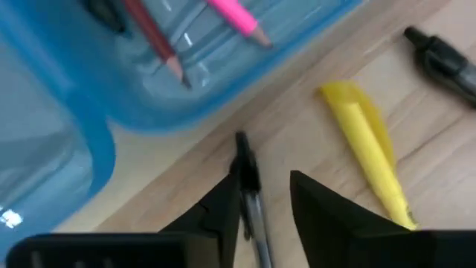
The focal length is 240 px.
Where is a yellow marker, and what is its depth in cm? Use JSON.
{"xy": [369, 145], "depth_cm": 10.7}
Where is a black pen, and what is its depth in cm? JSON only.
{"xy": [249, 189], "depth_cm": 11.2}
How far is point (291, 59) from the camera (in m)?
0.108
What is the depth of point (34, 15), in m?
0.098
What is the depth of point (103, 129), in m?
0.107
